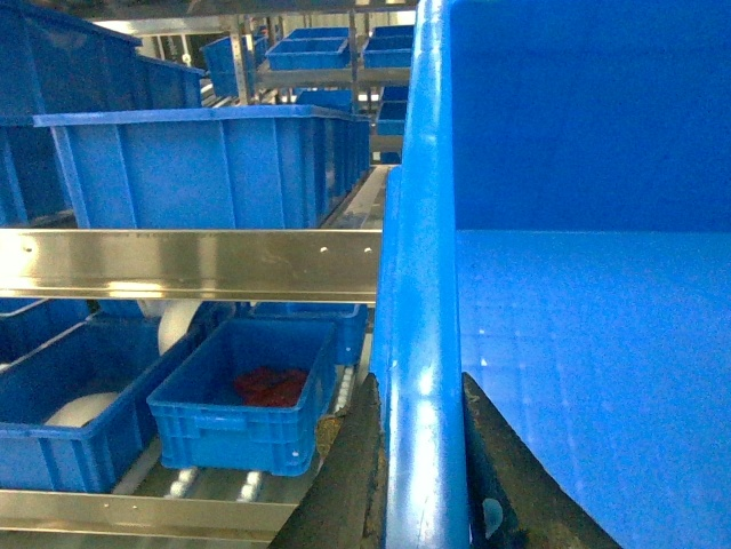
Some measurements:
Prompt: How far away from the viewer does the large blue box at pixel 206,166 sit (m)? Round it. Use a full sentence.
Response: The depth at the large blue box at pixel 206,166 is 0.57 m.

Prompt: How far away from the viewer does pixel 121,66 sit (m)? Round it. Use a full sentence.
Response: The depth at pixel 121,66 is 0.92 m.

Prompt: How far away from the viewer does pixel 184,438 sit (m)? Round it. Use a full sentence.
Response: The depth at pixel 184,438 is 0.94 m.

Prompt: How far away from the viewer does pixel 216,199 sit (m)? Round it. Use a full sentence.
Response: The depth at pixel 216,199 is 0.59 m.

